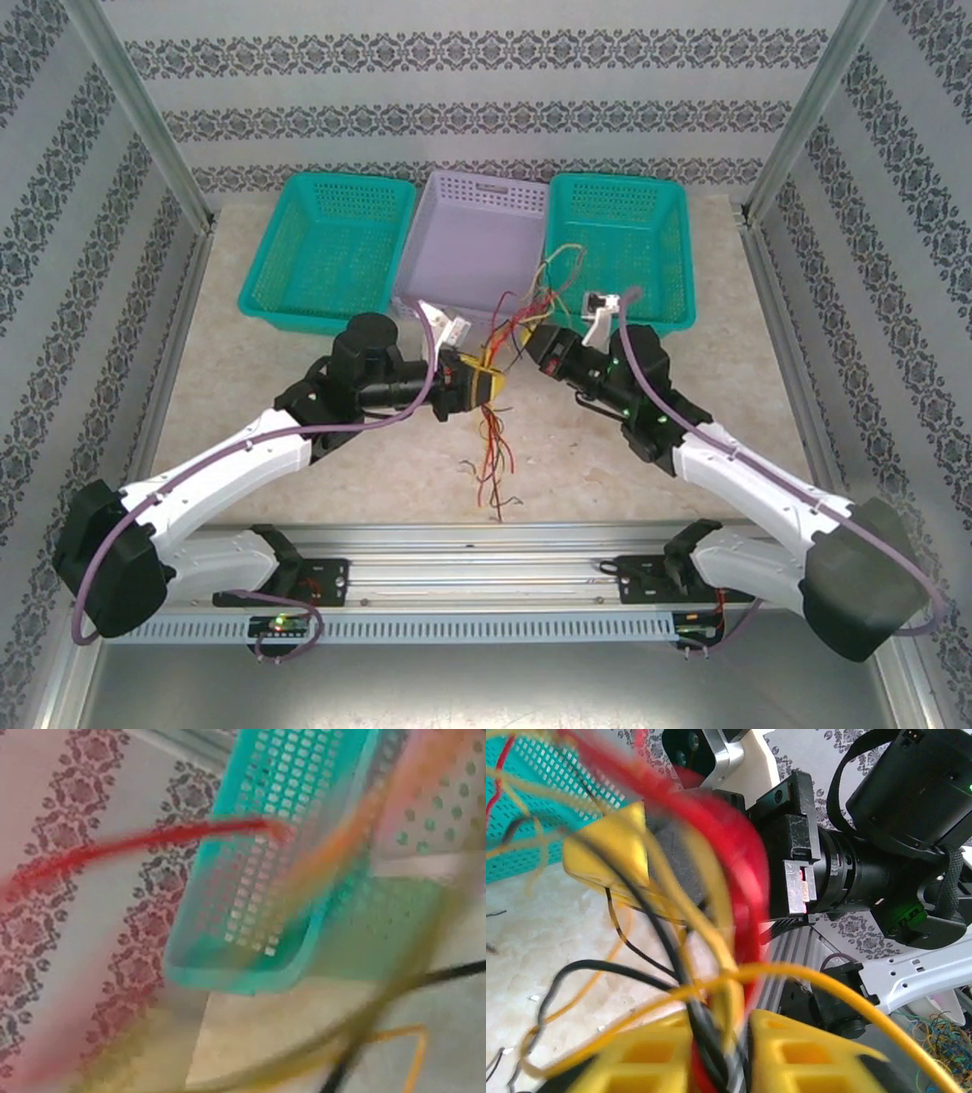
I'm checking: the surface at (201, 750) further than 40 cm from the camera? (Y/N)
Y
I'm checking: the surface at (143, 920) further than 100 cm from the camera? (Y/N)
N
I'm checking: the surface at (378, 939) further than 18 cm from the camera? (Y/N)
Y
I'm checking: the surface at (424, 979) further than 100 cm from the camera? (Y/N)
N
I'm checking: the surface at (481, 843) further than 69 cm from the camera? (Y/N)
N
I'm checking: the surface at (393, 958) further than 70 cm from the camera? (Y/N)
N
Has the surface at (363, 1087) got more than 30 cm of space between it and the camera? (Y/N)
Y
